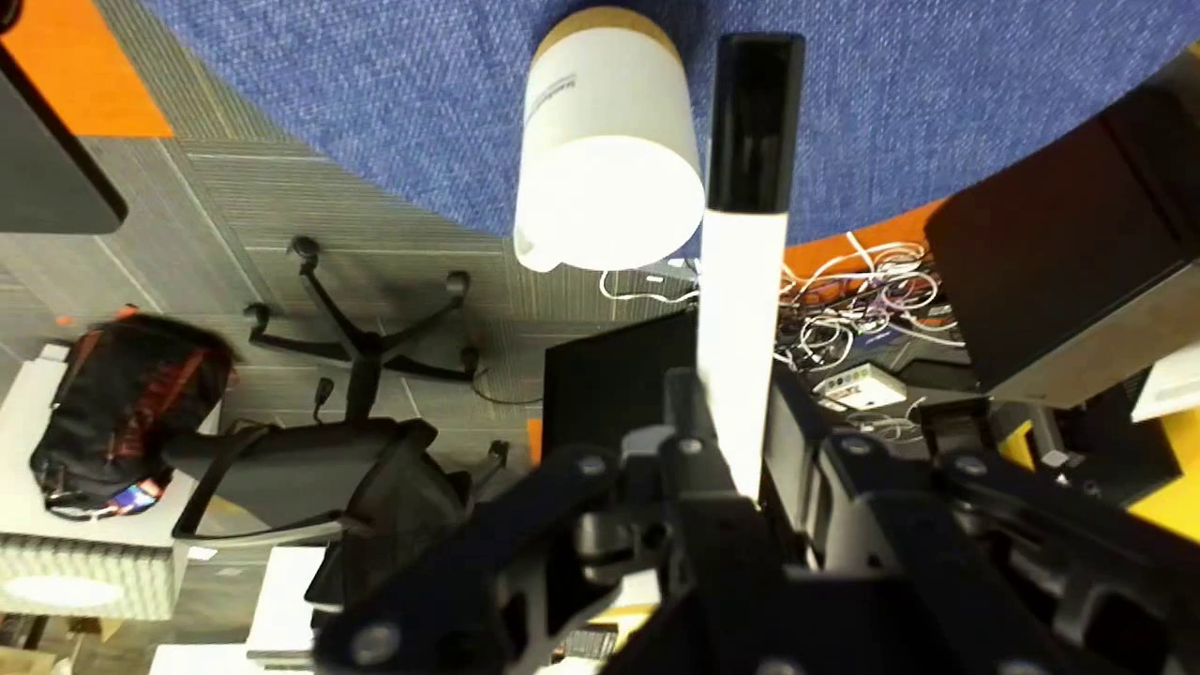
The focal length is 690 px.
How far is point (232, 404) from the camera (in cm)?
223.4
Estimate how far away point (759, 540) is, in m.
0.094
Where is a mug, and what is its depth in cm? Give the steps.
Pixel: (610, 188)
Edges: (523, 139), (695, 139)
Apparent size = 695 - 523 = 172 px
Real size ≈ 7.8 cm
Distance = focal length * real size / apparent size = 690 * 7.8 / 172 = 31.3 cm
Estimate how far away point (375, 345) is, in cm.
177.6
